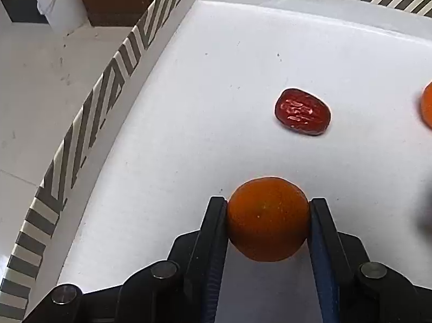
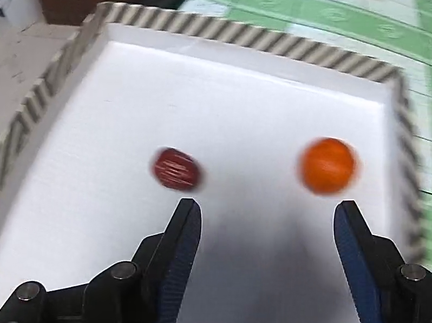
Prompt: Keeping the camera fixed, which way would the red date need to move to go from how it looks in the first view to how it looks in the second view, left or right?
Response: left

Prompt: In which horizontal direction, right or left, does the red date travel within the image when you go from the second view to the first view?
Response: right

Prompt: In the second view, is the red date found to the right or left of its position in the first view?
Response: left

